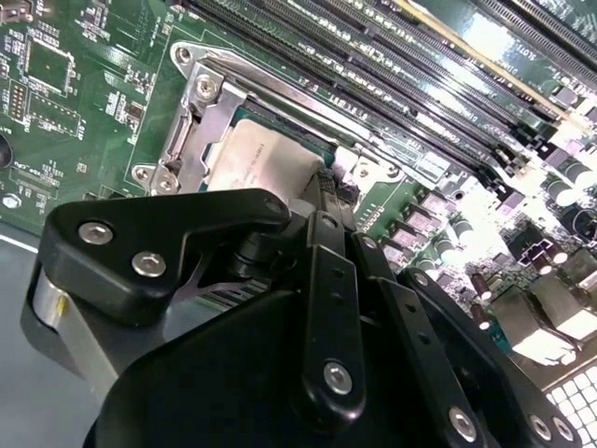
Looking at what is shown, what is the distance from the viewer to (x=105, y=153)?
6.28 inches

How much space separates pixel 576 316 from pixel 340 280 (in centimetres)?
13.4

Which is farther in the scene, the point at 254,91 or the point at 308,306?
the point at 254,91

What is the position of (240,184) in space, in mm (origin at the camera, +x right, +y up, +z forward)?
(-24, 16, 155)

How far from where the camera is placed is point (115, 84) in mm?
143

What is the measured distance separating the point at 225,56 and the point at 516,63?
10.4 cm

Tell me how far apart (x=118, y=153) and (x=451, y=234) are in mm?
154

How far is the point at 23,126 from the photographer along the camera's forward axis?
6.10 inches

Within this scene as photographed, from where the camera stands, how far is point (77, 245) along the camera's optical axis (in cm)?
6.8

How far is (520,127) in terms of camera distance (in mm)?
138

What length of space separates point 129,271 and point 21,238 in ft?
0.514

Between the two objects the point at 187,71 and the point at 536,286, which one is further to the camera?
the point at 536,286

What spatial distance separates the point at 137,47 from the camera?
135 millimetres

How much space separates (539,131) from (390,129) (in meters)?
0.053

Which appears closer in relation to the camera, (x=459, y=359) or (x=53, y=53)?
(x=459, y=359)

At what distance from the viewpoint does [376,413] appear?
6.7cm

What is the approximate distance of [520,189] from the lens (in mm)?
140

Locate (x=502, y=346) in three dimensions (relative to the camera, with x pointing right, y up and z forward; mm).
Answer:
(110, -67, 197)

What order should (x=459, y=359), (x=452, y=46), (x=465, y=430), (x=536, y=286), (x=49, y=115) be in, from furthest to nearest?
(x=536, y=286) > (x=49, y=115) > (x=452, y=46) > (x=459, y=359) > (x=465, y=430)

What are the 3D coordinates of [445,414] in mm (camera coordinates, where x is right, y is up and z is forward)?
(26, -33, 64)

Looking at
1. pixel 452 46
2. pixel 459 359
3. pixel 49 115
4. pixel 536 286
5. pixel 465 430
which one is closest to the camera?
pixel 465 430

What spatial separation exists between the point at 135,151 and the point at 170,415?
13.1cm

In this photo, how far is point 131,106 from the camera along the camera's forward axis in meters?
0.147
